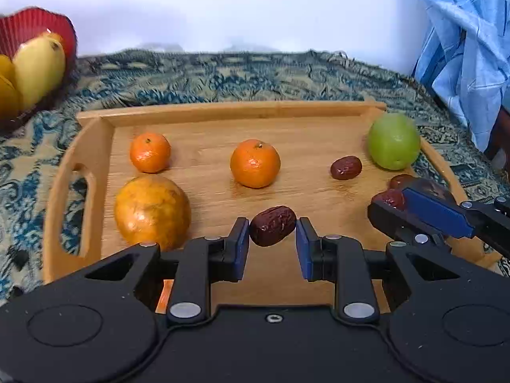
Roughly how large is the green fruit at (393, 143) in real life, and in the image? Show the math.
Real size ≈ 6.0 cm
Opposite edges: (392, 171), (395, 112)
Apparent size = √((395 - 392)² + (171 - 112)²) = 59 px
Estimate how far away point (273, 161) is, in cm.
24.4
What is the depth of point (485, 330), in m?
0.043
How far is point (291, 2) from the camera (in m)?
0.550
